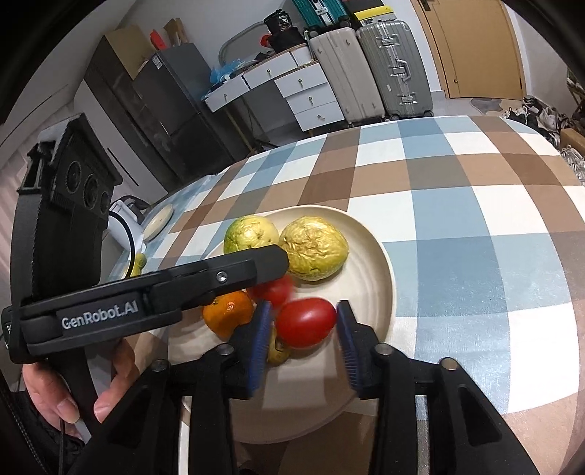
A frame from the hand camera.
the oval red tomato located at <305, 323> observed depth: 11.2 cm
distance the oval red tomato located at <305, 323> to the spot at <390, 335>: 4.7 cm
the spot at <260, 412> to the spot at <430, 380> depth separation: 6.7 cm
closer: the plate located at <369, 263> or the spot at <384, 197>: The plate located at <369, 263>
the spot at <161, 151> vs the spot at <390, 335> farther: The spot at <161, 151>
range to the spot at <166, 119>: 180.9 cm
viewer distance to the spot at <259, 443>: 9.5 cm
